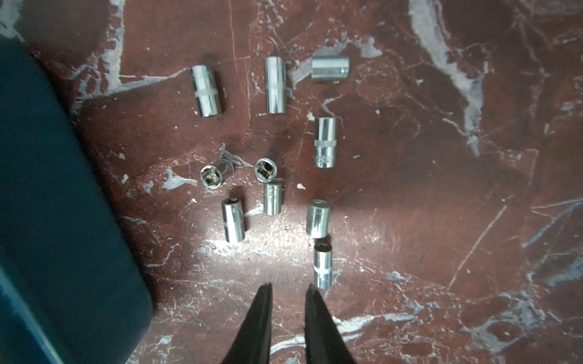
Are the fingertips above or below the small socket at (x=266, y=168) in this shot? below
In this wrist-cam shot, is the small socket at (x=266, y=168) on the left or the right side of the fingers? left
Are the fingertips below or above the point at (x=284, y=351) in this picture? above
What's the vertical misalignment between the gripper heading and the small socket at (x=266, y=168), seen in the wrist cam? up 42 mm
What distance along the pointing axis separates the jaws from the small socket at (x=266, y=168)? 41 mm
